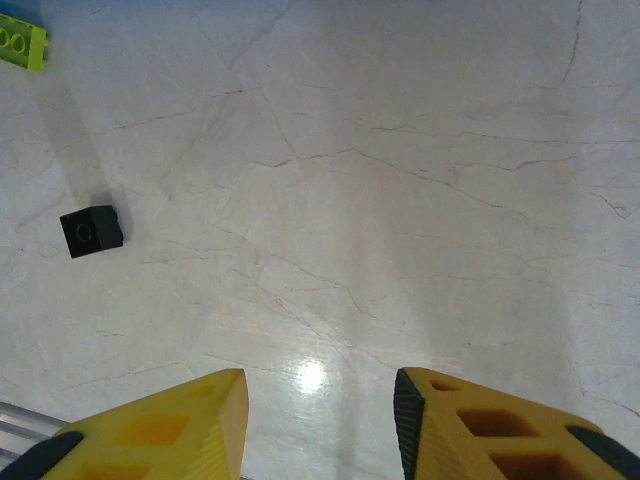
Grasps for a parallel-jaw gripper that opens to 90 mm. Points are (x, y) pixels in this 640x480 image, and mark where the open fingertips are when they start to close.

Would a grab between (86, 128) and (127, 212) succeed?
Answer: No

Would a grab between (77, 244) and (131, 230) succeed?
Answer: Yes

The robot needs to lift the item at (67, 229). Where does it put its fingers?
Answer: [[82, 189], [122, 270]]

